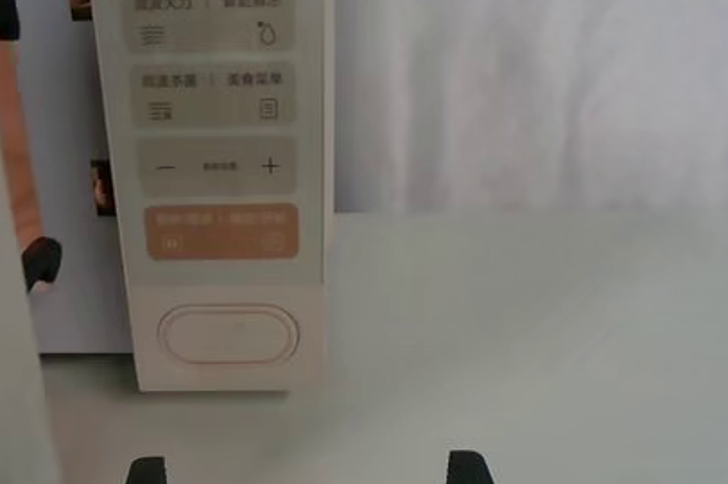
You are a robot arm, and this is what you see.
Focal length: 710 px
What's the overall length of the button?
5.8 centimeters

